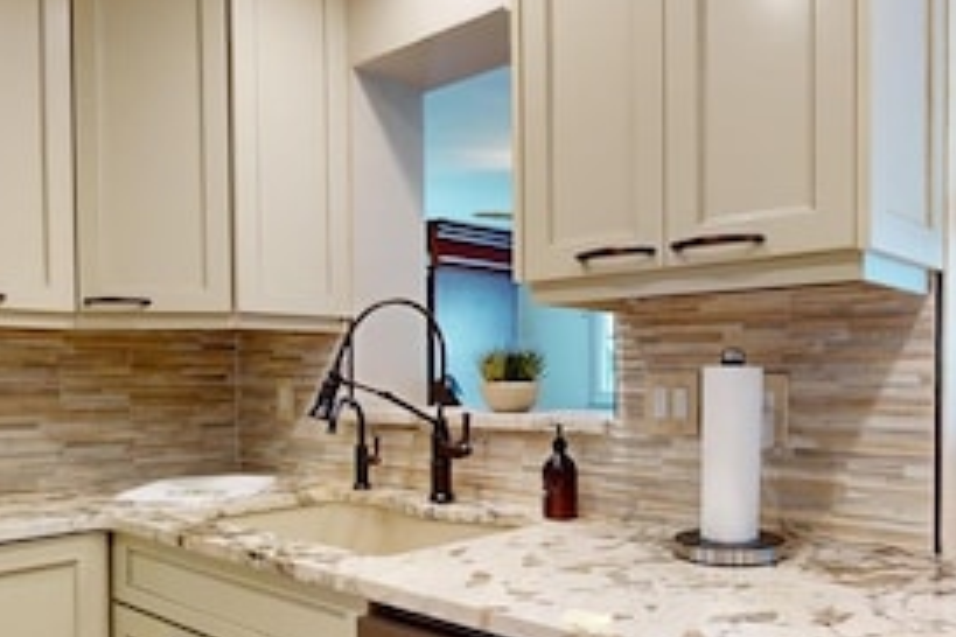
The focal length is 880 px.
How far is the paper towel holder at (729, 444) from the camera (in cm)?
140.2
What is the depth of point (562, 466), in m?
1.820
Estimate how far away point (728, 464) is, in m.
1.426
